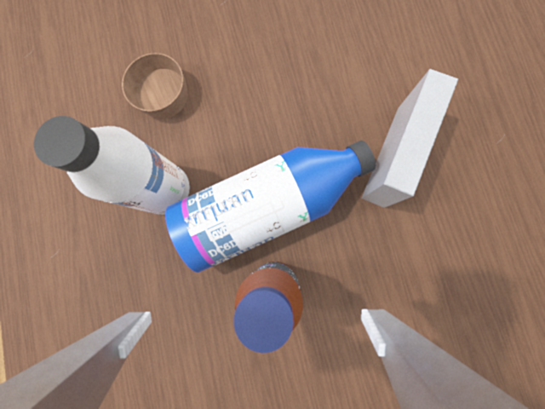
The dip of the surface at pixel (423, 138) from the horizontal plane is 0°.
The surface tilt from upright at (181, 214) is 63°.
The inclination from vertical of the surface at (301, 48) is 90°.
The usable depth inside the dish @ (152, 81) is 2.0 cm.
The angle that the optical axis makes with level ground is 81°.
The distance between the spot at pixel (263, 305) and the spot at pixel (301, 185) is 10.8 cm.
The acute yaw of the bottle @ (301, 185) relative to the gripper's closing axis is 23°.
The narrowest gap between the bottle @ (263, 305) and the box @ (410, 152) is 9.9 cm.
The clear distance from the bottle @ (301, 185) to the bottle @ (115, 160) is 0.6 cm.
